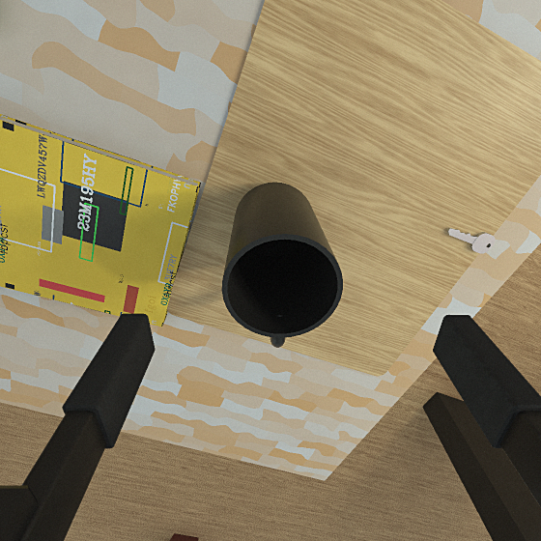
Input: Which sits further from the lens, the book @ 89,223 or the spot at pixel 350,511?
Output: I'd go with the spot at pixel 350,511.
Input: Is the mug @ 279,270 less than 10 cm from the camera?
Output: no
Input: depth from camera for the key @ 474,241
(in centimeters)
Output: Looks like 29.2 cm.
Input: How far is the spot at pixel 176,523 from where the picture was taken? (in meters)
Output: Its depth is about 2.159 m.
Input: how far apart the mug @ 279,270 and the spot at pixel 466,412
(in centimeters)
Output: Just about 177.5 cm.
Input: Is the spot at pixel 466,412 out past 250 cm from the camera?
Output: no
